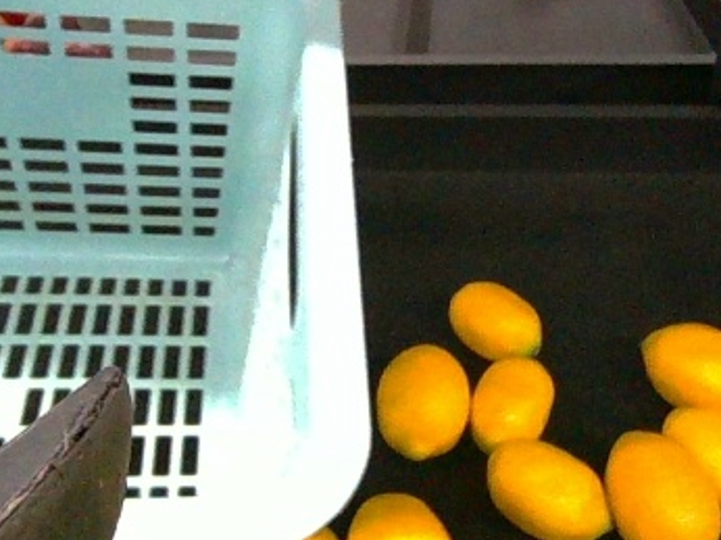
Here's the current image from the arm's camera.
Which one is more in the foreground, the small yellow fruit seen at (549, 491) or the lemon seen at (697, 363)?
small yellow fruit

Does the small yellow fruit seen at (549, 491) measure less than 100 mm from side to side?
yes

Estimate the physical length of the small yellow fruit seen at (549, 491) from the picture. Report lengths in mm. A rough figure will do. Digits only.
79

